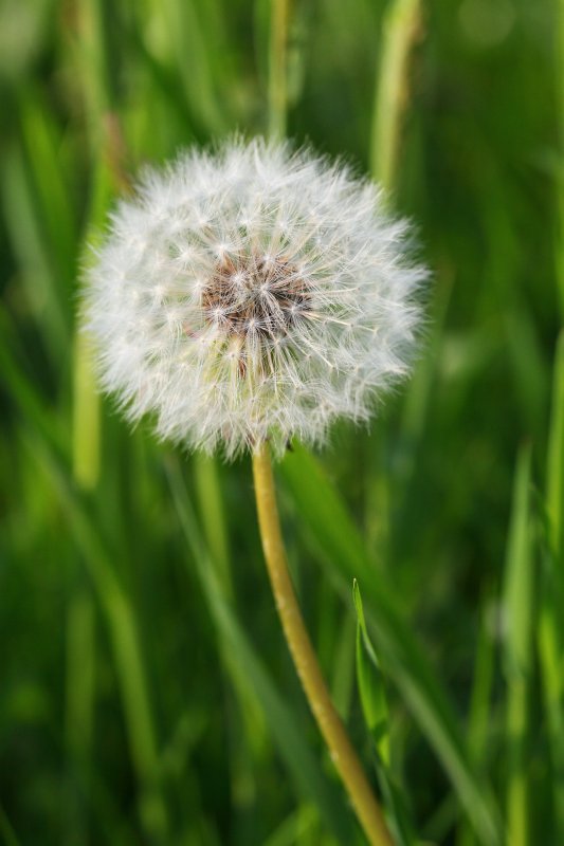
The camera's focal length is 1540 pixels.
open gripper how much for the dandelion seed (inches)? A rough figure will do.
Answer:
2 inches
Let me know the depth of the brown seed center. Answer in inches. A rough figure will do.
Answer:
8 inches
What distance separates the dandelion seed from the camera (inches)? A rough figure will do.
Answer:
8 inches
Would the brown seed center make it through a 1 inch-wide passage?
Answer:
yes
